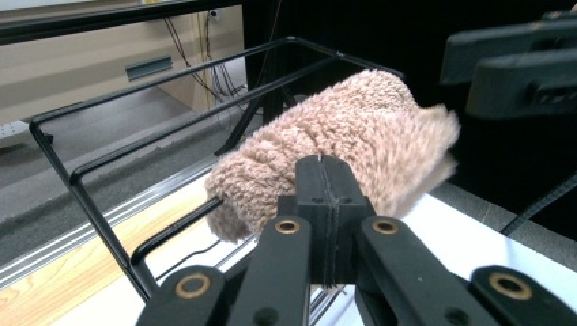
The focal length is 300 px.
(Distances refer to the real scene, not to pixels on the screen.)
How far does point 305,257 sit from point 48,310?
42.1cm

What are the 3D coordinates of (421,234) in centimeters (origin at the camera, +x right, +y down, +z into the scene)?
(19.4, 10.5, 43.2)

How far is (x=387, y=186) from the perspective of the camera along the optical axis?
15.1 cm

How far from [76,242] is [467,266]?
1210 millimetres

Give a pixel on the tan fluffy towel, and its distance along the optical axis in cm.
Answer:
[340,146], 15.3 cm

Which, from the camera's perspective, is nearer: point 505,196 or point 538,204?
point 538,204

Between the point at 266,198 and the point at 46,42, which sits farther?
the point at 46,42

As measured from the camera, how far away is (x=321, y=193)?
89 mm

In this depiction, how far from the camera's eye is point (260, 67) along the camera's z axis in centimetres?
140.8

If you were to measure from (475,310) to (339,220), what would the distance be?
0.038 metres

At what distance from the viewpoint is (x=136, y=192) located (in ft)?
4.148

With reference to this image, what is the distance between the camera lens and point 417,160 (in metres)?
0.157

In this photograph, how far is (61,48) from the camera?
1064 mm

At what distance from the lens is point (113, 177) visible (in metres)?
1.320

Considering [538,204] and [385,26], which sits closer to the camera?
[538,204]

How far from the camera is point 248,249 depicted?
1.300 ft

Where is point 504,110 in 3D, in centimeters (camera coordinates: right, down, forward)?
(9.1, -2.2, 12.4)

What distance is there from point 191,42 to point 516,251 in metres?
1.478
